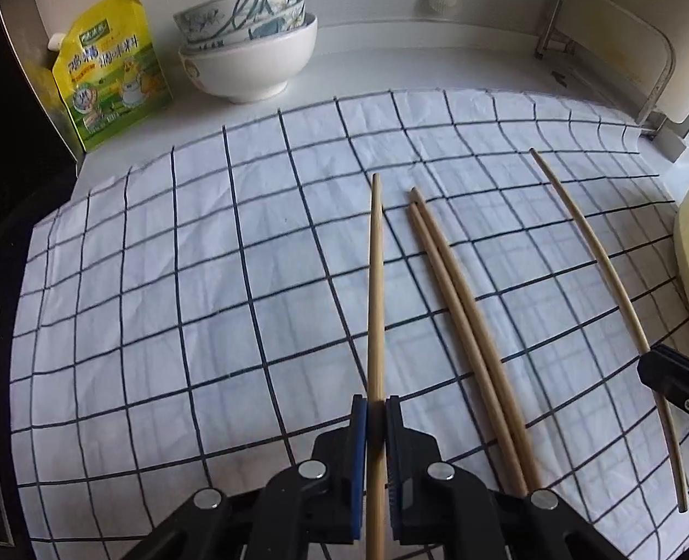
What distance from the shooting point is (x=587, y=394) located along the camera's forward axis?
0.15 metres

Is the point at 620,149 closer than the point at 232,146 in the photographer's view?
No

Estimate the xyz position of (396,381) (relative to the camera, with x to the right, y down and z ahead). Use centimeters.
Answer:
(2.6, 5.1, 16.3)

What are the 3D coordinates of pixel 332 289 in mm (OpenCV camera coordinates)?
(-7, 6, 190)

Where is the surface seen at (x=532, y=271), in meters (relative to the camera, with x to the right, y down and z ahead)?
(0.121, -0.008, 0.193)

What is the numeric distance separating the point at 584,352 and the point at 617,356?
1.20 inches

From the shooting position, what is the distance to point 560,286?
0.19 meters

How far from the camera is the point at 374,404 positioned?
11.0 centimetres

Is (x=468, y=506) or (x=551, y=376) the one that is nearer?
(x=468, y=506)

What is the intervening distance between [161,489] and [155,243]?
161 millimetres

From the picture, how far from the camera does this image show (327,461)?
7.8 cm

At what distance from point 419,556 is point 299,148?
275 millimetres

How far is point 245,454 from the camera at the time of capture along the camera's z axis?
14.7 centimetres

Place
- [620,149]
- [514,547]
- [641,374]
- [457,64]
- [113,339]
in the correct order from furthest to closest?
[457,64]
[620,149]
[113,339]
[641,374]
[514,547]

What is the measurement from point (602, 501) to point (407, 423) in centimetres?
13.3

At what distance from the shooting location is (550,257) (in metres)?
0.20

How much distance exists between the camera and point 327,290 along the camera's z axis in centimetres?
19.0

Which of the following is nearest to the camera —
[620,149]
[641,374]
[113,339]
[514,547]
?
[514,547]

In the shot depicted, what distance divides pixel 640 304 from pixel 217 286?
0.979ft

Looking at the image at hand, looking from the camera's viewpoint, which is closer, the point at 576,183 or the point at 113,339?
the point at 113,339

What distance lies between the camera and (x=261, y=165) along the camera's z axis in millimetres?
239

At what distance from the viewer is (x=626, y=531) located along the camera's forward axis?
0.10 metres

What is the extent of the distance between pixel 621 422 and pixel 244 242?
0.27 meters
